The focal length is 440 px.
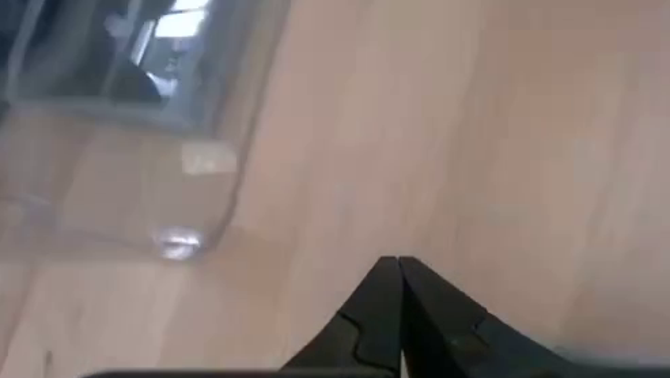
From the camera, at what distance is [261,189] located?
0.553 ft

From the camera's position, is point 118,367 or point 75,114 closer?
point 118,367

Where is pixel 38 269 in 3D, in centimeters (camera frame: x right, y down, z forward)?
(-14.1, 3.9, 21.1)

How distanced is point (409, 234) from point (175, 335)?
99mm

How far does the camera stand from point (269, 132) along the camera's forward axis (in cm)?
17.4

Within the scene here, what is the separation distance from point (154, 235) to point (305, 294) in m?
0.077

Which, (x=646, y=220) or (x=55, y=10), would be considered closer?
(x=646, y=220)

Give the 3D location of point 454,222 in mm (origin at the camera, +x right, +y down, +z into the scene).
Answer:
(37, 10, 135)

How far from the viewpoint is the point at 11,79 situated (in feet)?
0.857

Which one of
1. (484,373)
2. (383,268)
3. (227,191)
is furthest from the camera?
(227,191)

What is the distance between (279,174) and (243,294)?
46 mm

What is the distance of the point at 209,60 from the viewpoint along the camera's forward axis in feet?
0.647

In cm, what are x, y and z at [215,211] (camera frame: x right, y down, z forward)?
(-4.7, 0.9, 17.5)

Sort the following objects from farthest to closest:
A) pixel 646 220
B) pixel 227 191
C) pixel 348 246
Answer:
pixel 227 191 > pixel 348 246 > pixel 646 220

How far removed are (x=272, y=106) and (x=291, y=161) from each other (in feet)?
0.085

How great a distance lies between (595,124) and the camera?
12.5cm

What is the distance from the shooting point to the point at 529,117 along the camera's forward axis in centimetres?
13.4

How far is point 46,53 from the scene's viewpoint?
9.87 inches

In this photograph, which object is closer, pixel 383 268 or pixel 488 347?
pixel 488 347

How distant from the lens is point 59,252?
208mm

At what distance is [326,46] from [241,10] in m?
0.051

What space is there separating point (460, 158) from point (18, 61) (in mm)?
263

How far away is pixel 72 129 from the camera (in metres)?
0.225
